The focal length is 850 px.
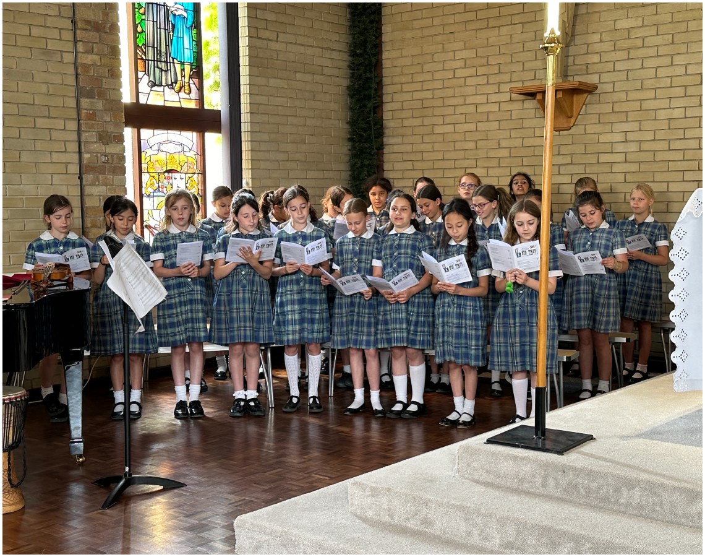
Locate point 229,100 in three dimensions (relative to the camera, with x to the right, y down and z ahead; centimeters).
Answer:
(-115, -167, 797)

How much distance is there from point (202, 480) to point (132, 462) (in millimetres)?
537

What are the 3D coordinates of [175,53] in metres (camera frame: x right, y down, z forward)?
(-1.59, -2.02, 7.63)

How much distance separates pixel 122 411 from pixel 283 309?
1252 mm

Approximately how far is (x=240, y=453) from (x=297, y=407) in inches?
43.3

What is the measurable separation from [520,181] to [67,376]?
4.16 meters

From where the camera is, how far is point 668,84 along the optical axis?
23.4 feet

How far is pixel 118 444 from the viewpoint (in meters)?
5.00

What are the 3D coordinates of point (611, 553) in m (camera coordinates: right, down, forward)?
(0.83, 0.89, 2.73)

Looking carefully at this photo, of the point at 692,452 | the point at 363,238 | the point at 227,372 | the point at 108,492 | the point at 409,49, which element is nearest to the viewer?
the point at 692,452

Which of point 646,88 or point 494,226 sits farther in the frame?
point 646,88

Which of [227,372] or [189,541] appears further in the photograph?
[227,372]

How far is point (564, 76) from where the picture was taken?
7.71m

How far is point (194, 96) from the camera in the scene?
7.87m

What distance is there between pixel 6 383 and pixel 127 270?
2.80m

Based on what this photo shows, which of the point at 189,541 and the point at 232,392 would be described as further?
the point at 232,392

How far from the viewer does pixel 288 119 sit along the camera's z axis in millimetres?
8430

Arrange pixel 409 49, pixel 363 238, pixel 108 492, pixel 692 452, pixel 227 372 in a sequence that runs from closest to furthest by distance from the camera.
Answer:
pixel 692 452
pixel 108 492
pixel 363 238
pixel 227 372
pixel 409 49

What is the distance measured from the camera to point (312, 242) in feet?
18.1

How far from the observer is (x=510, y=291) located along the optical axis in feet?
16.1

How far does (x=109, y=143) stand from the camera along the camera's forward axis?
6.77m

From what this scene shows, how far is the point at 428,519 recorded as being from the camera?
10.5 feet

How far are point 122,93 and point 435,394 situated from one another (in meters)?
3.46
